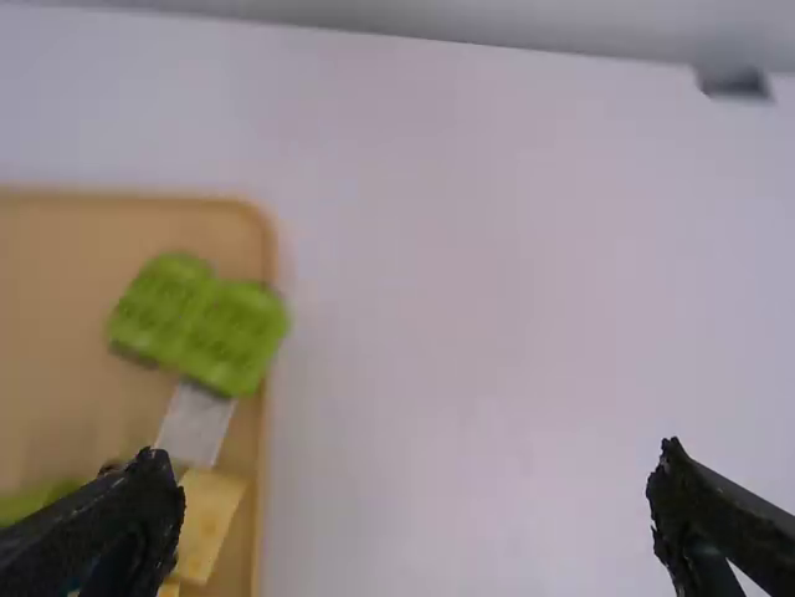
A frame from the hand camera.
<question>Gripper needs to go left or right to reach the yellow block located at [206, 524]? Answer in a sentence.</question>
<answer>Relative to the gripper, the yellow block located at [206, 524] is on the left.</answer>
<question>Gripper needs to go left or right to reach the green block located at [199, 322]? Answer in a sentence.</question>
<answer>Relative to the gripper, the green block located at [199, 322] is on the left.</answer>
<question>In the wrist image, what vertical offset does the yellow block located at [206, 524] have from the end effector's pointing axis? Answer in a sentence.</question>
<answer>The up/down move of the end effector in its own frame that lines it up with the yellow block located at [206, 524] is 13.0 centimeters down.</answer>
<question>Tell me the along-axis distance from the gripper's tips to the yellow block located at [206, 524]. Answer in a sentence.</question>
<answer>In the pointing direction, the distance still to close between the jaws and the yellow block located at [206, 524] is 9.5 centimeters.</answer>
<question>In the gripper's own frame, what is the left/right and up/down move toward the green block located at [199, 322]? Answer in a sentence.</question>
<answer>To center the green block located at [199, 322] on the tool axis, the gripper moves 11.1 centimeters left and 4.9 centimeters down.</answer>
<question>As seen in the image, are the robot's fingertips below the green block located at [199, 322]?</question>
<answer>Yes.</answer>
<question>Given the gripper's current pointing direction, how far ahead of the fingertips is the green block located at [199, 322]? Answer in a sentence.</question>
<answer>In the gripper's forward direction, the gap from the tips to the green block located at [199, 322] measures 15.5 centimeters.</answer>
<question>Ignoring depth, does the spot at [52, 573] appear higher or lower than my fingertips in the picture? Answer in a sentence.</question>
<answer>In the picture, the spot at [52, 573] appears lower than the fingertips.</answer>
